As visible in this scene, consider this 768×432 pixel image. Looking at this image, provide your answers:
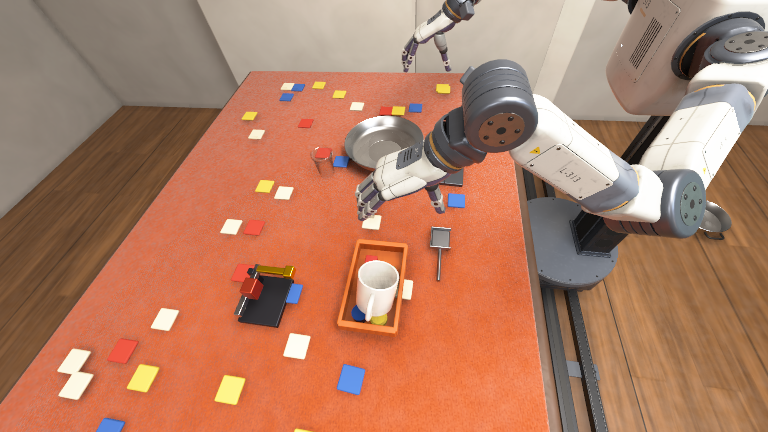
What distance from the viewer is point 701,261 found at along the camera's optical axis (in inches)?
59.83

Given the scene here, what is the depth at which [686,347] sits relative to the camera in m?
1.301

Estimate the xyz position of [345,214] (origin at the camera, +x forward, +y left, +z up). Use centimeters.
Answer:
(90.1, 11.3, 0.4)

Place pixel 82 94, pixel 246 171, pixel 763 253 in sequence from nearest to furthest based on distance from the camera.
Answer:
pixel 246 171 < pixel 763 253 < pixel 82 94

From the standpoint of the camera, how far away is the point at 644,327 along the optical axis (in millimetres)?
1360

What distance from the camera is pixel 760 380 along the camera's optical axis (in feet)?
3.983

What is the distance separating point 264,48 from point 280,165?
4.499 feet

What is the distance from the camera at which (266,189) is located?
0.974 m

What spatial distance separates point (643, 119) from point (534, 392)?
2380mm

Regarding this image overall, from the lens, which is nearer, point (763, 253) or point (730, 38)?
point (730, 38)

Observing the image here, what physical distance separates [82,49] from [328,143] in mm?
2685

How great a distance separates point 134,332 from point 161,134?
230.4 centimetres

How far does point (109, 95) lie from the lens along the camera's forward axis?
8.708 ft

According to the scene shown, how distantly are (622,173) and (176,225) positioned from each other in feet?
3.505

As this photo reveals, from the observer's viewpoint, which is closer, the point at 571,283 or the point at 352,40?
the point at 571,283

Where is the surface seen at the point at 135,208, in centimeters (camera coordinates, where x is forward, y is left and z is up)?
(200.9, 162.8, 4.9)

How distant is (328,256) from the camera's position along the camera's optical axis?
821 millimetres

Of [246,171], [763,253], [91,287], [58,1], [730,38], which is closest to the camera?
[730,38]

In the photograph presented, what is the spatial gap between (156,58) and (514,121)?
297.3 cm

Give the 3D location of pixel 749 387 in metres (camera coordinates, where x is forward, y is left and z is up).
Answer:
(1.203, -1.434, -0.673)

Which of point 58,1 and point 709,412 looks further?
point 58,1

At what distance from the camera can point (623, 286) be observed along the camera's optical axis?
1.474m

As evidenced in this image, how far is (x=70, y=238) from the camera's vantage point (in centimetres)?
189.9
